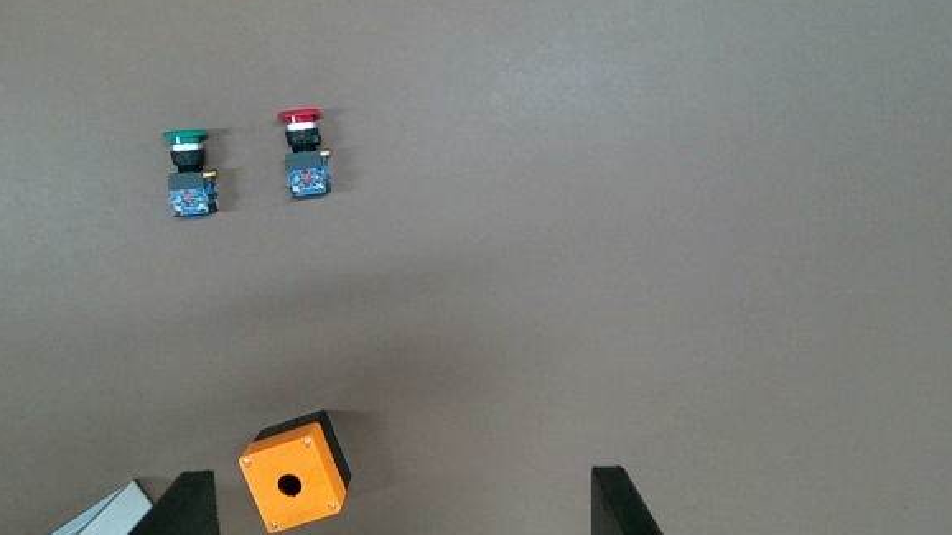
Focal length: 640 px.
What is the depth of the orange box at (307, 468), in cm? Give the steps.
True span ≈ 8.7 cm
Endpoints: (251, 490), (341, 455)
Span in the image = √((341 - 251)² + (490 - 455)²) = 97 px
Depth = focal length × true span / span in the image = 640 × 8.7 / 97 = 57.4 cm
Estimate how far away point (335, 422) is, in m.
0.633
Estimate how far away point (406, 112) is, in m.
0.590
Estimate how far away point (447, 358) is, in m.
0.622
